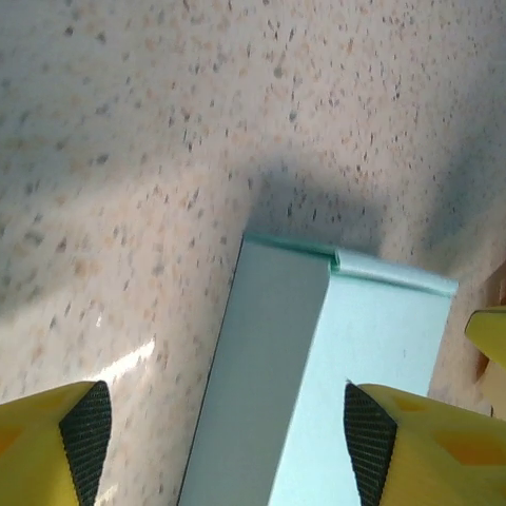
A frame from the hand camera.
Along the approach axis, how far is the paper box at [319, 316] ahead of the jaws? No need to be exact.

Approx. 0.04 meters.

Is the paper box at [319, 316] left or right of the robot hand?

Right.

